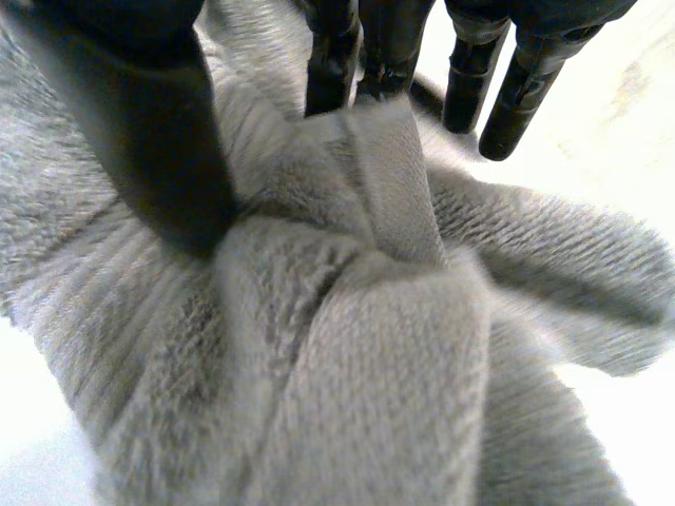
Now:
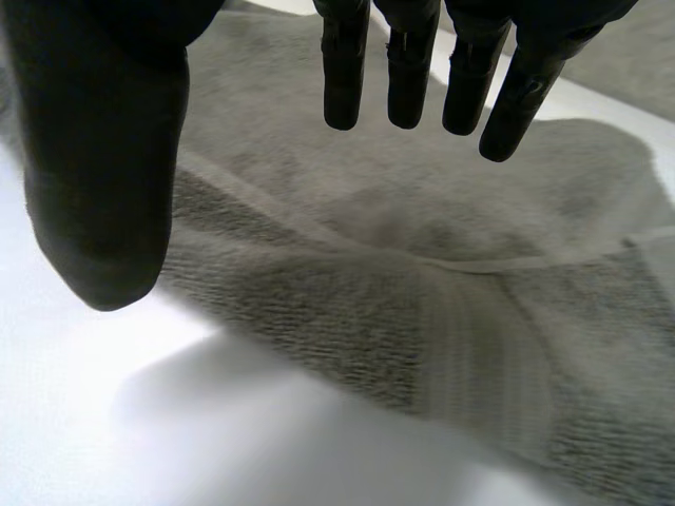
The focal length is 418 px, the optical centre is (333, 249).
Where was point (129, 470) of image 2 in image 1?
out of view
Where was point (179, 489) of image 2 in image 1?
out of view
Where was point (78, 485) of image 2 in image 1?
out of view
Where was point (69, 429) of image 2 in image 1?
out of view
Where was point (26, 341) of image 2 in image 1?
out of view
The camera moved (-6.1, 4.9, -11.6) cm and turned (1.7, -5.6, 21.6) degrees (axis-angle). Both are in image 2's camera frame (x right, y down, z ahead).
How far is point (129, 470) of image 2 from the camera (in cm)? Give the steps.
Same point in image 1: out of view, so can't triangulate
Estimated depth ≈ 20.8 cm
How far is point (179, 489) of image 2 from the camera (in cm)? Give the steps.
Same point in image 1: out of view, so can't triangulate
Estimated depth ≈ 20.5 cm
